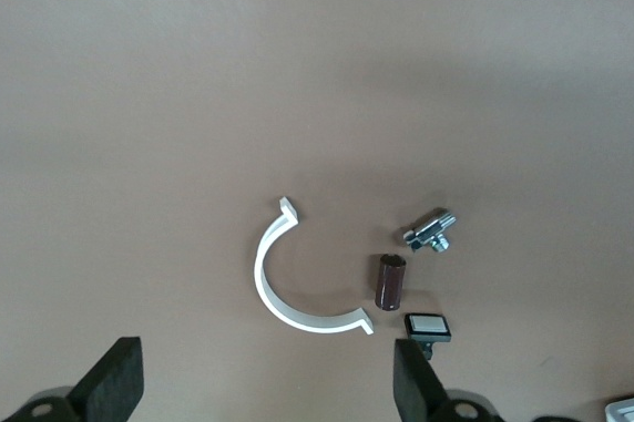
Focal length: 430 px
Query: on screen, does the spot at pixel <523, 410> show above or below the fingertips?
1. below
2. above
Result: 1
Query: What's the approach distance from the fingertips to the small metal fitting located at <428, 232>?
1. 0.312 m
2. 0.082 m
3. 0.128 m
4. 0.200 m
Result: 1
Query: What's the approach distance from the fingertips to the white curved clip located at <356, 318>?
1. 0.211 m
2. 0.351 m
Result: 2
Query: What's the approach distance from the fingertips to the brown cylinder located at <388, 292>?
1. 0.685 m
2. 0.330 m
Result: 2
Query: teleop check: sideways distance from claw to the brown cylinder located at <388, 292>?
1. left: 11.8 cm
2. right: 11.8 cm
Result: 2
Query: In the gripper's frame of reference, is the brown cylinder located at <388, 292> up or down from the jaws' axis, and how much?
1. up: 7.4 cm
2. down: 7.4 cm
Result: 2
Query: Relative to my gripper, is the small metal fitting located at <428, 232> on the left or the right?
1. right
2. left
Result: 1
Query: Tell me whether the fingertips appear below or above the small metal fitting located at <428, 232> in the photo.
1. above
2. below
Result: 2
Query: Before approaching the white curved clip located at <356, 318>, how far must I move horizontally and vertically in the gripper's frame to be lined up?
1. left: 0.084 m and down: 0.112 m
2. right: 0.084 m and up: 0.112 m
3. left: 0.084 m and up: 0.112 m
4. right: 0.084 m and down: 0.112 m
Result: 4
